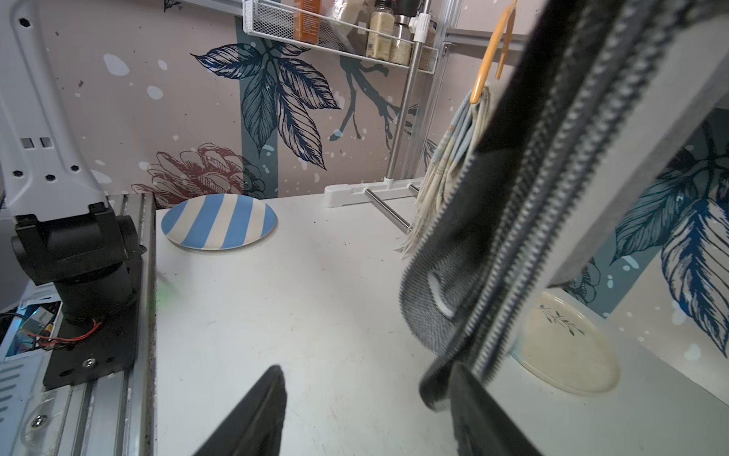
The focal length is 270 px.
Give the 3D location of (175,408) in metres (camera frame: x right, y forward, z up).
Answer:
(-0.197, 0.287, -0.174)

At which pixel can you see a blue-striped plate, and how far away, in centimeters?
(218, 223), 54.5 centimeters

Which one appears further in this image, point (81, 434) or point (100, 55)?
point (100, 55)

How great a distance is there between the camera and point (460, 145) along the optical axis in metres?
0.433

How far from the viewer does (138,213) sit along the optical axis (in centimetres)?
52.9

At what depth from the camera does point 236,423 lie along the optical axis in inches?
2.73

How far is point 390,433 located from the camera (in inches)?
11.91

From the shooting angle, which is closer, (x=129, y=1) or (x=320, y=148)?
(x=129, y=1)

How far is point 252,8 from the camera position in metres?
0.472

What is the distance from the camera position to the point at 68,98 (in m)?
0.463

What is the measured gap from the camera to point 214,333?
14.08 inches

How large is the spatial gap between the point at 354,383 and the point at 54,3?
26.60 inches

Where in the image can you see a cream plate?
[566, 353]

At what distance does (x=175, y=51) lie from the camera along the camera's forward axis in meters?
0.504

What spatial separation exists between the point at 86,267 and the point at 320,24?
519 millimetres

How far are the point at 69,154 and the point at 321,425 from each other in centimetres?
34.1

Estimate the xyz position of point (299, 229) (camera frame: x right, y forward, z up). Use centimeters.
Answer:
(-13.8, 58.7, -0.2)

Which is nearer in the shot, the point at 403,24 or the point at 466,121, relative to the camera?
the point at 466,121

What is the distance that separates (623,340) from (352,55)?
744mm
